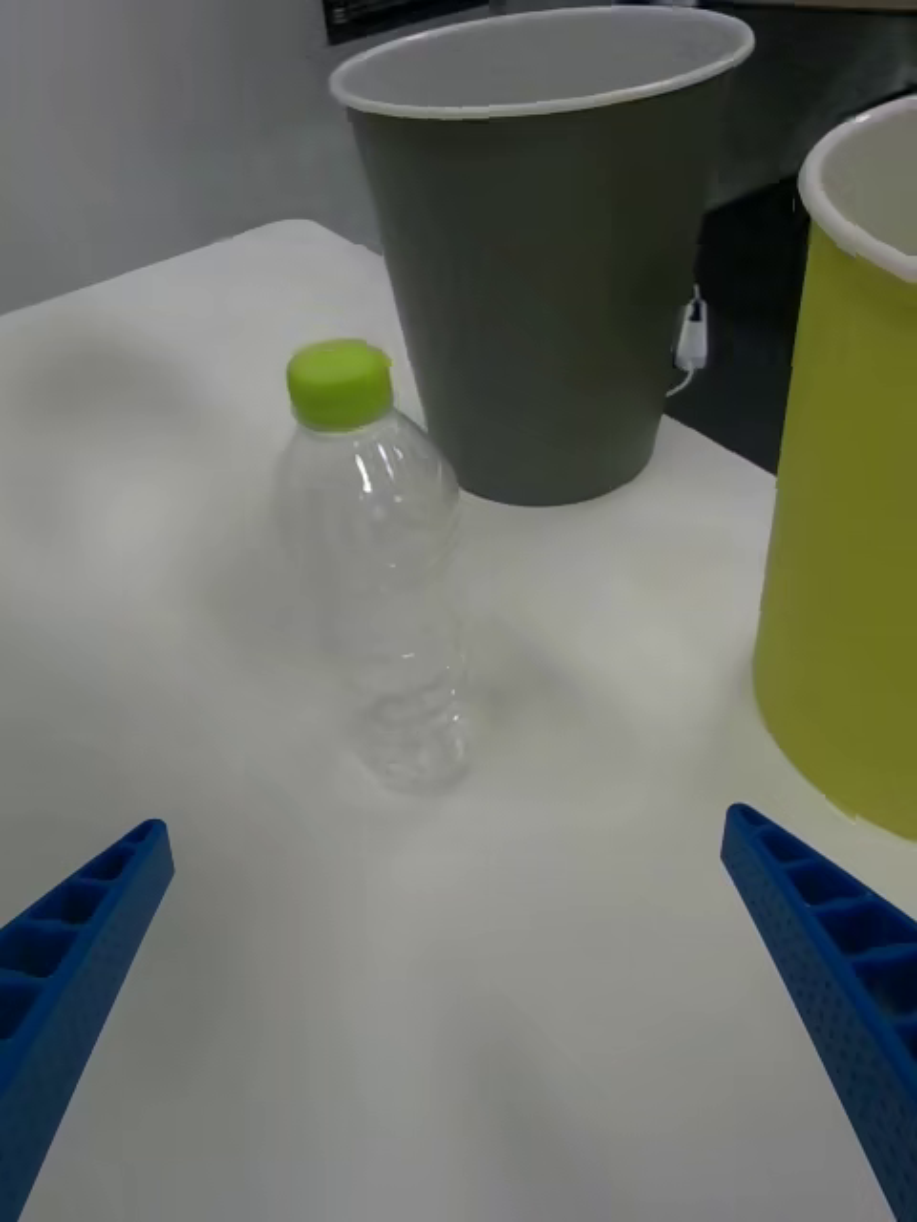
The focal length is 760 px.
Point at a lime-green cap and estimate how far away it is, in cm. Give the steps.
Location: (333, 384)
Opposite edges: (290, 390), (390, 380)
Apparent size = √((390 − 290)² + (390 − 380)²) = 100 px
Real size ≈ 3.0 cm
Depth = focal length × real size / apparent size = 760 × 3.0 / 100 = 22.8 cm
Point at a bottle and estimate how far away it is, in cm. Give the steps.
Location: (373, 524)
Opposite edges: (302, 568), (450, 562)
Apparent size = √((450 − 302)² + (568 − 562)²) = 148 px
Real size ≈ 5.1 cm
Depth = focal length × real size / apparent size = 760 × 5.1 / 148 = 26.2 cm
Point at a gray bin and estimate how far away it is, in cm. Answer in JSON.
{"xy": [539, 222], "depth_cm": 34.2}
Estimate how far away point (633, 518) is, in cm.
47.1
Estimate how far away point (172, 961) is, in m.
0.310
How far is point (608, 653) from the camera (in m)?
0.399
